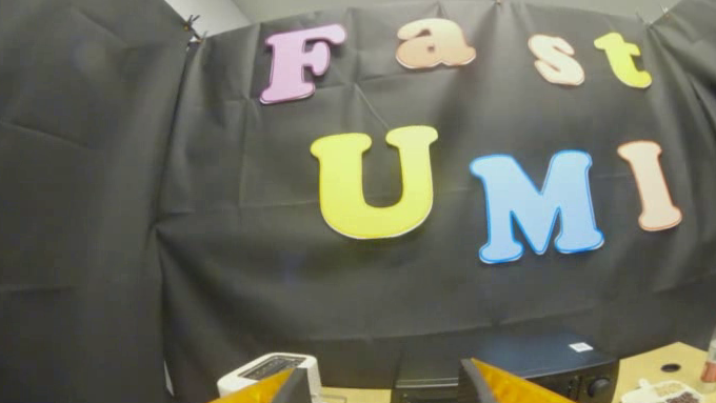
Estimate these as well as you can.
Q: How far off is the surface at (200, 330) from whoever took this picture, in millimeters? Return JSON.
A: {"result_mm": 881}
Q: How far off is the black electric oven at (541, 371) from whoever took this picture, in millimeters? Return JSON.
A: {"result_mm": 381}
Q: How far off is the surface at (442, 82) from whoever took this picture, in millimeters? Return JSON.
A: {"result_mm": 992}
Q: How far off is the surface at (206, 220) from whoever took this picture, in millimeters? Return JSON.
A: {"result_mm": 949}
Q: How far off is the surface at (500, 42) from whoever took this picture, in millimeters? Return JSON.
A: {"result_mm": 1006}
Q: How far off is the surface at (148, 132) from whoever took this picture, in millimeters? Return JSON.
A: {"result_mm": 912}
